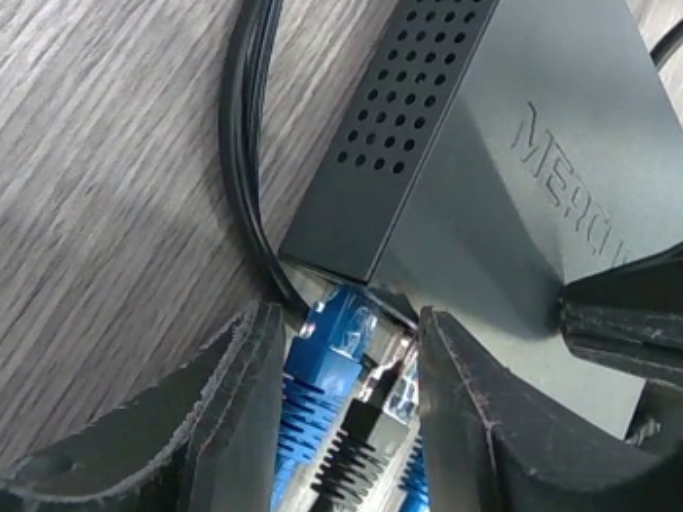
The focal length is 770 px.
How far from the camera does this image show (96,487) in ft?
0.211

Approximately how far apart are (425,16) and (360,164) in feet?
0.115

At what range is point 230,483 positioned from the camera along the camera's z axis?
0.310ft

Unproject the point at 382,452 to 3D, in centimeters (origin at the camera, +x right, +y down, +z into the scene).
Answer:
(0.9, 4.3, 16.9)

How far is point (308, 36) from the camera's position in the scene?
0.487 ft

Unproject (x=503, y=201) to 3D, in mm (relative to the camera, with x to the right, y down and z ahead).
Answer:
(35, -12, 166)

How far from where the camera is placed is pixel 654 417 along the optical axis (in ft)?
0.962

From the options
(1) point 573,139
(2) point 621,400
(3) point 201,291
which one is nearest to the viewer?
(3) point 201,291

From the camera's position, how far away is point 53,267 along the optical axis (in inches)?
4.66

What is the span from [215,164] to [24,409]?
5.1cm

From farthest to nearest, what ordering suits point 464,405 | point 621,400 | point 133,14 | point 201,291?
1. point 621,400
2. point 201,291
3. point 133,14
4. point 464,405

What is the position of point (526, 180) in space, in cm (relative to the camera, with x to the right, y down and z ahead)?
(4.2, -1.7, 17.1)

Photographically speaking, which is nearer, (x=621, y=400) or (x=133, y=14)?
(x=133, y=14)

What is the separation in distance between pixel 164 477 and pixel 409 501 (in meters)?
0.131

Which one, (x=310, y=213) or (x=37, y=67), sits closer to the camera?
(x=37, y=67)

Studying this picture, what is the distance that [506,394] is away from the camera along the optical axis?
0.097 meters

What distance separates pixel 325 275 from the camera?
146mm

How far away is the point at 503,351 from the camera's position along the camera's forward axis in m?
0.180

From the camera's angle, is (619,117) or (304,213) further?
(619,117)

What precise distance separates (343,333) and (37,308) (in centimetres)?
5.6

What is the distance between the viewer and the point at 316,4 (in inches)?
5.82

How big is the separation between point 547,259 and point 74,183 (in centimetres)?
11.5

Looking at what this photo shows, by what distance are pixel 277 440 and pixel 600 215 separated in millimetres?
111
